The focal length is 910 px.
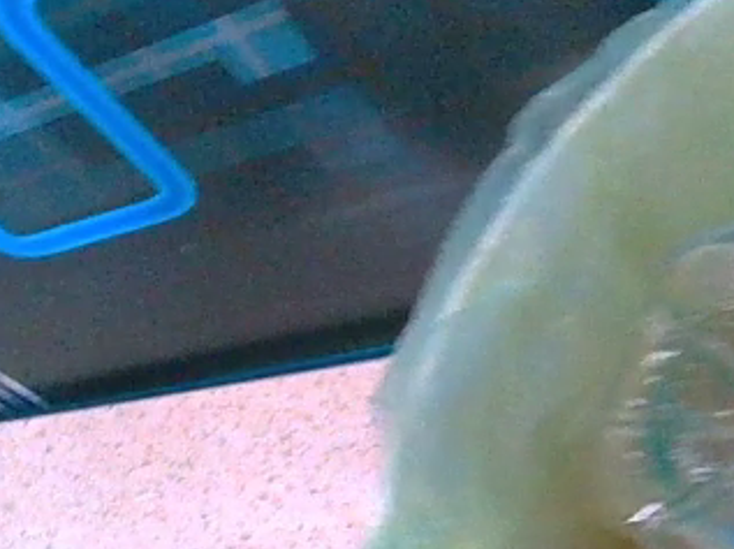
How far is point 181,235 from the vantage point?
1.477 feet

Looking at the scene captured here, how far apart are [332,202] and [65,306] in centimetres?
19.0

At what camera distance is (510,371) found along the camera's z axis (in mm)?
158

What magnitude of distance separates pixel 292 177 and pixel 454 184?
0.07 metres

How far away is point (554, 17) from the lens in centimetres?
32.9

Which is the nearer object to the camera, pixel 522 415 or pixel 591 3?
pixel 522 415

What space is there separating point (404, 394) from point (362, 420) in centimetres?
36.3

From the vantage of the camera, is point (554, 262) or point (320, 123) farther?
point (320, 123)

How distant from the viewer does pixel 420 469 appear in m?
0.14

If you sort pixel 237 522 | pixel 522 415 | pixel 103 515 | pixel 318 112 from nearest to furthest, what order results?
pixel 522 415
pixel 318 112
pixel 237 522
pixel 103 515

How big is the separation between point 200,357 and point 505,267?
43.0 cm

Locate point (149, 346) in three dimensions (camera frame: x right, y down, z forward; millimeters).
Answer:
(-135, 44, 552)

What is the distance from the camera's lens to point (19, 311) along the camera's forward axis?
52.3 centimetres

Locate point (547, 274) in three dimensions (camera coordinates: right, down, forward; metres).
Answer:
(0.031, 0.000, 0.161)

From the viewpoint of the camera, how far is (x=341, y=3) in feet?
1.07

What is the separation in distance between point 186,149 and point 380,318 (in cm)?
16.5

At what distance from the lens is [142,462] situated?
0.56 m

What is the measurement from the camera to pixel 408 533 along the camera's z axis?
0.453 ft

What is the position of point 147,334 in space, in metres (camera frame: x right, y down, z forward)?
(-0.133, 0.036, 0.538)

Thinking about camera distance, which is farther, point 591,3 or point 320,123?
point 320,123

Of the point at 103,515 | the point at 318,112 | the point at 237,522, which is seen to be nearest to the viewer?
the point at 318,112

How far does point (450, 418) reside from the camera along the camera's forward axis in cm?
14.8

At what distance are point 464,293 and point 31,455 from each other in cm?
52.7
